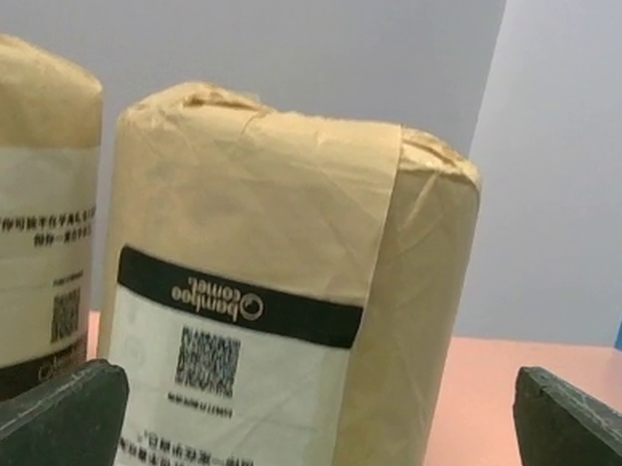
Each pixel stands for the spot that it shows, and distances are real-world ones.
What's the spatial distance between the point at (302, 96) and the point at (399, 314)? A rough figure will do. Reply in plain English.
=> The distance from the point at (302, 96) to the point at (399, 314) is 491 millimeters.
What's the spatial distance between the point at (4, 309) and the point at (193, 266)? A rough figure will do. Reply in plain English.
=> The distance from the point at (4, 309) to the point at (193, 266) is 59 millimeters.
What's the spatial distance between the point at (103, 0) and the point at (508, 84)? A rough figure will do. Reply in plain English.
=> The distance from the point at (103, 0) to the point at (508, 84) is 379 millimeters.
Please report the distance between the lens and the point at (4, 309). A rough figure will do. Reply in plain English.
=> Relative to the camera, the point at (4, 309) sits at a depth of 179 millimeters.
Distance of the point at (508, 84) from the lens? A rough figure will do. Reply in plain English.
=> The distance from the camera to the point at (508, 84) comes out to 686 millimeters.
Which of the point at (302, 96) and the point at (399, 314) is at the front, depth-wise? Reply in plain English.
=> Between the point at (302, 96) and the point at (399, 314), the one closer to the camera is the point at (399, 314).
